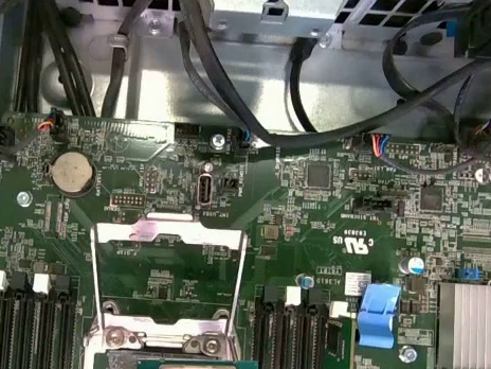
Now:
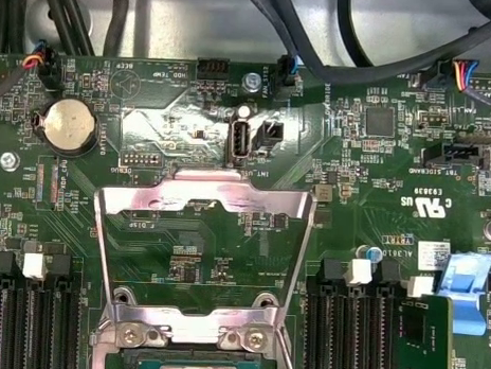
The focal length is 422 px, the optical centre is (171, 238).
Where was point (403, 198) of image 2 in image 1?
[335, 237]
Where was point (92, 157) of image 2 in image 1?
[89, 197]
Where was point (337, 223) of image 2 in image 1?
[281, 255]
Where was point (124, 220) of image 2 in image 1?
[112, 248]
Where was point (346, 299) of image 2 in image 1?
[285, 316]
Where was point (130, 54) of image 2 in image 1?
[123, 112]
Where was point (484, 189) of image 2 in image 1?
[399, 232]
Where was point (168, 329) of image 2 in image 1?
[144, 335]
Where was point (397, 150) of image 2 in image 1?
[331, 198]
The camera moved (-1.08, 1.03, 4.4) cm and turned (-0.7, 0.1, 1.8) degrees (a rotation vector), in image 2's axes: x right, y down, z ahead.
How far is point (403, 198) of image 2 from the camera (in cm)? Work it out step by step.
Match in image 1: (335, 237)
Lens distortion: small
With the camera's turn undone = (335, 237) rotated by (0.7, -0.1, -1.8) degrees = (334, 227)
Parallax in x = 334 - 403 = -69 px
Pixels from centre = 334 - 171 = 163 px
Depth = (focal length · move right - pixels from centre · move ahead) / parallax = (422 · (-1.08) - 163 · 4.4) / (-69) = (-455.76 - 717.2) / (-69) = -1172.96 / (-69) = 17.0 cm
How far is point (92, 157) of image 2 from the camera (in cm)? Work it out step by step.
Match in image 1: (89, 197)
Lens distortion: small
With the camera's turn undone = (89, 197) rotated by (0.7, -0.1, -1.8) degrees = (87, 194)
Parallax in y = 194 - 157 = 37 px
Pixels from centre = 194 - 238 = -44 px
Depth = (focal length · move down - pixels from centre · move ahead) / parallax = (422 · 1.03 - (-44) · 4.4) / 37 = (434.66 - (-193.6)) / 37 = 628.26 / 37 = 17.0 cm
